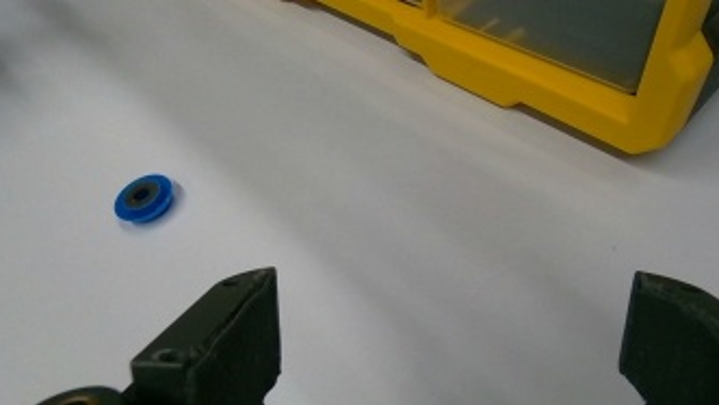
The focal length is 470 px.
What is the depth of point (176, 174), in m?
0.24
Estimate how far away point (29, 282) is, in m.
0.22
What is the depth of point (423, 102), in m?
0.24
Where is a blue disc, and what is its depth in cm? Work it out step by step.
Pixel: (146, 198)
Edge pixels: (118, 198), (172, 198)
Apparent span = 172 - 118 = 54 px
Real span ≈ 2.8 cm
Depth = focal length · real span / apparent span = 470 · 2.8 / 54 = 24.4 cm
